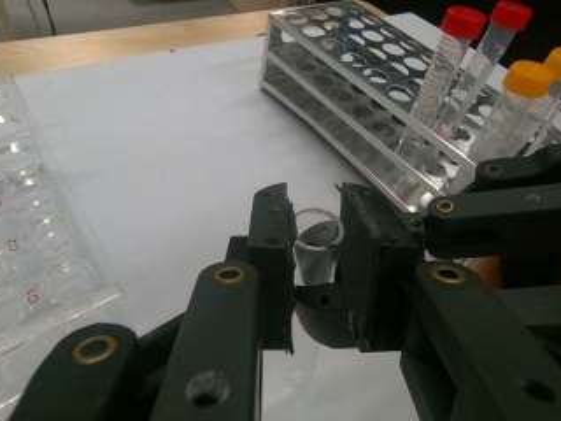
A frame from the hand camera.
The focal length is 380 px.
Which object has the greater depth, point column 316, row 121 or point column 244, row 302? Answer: point column 316, row 121
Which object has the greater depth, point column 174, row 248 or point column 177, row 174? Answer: point column 177, row 174
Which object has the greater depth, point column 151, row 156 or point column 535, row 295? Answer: point column 151, row 156
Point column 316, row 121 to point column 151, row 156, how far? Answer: 13.6 centimetres
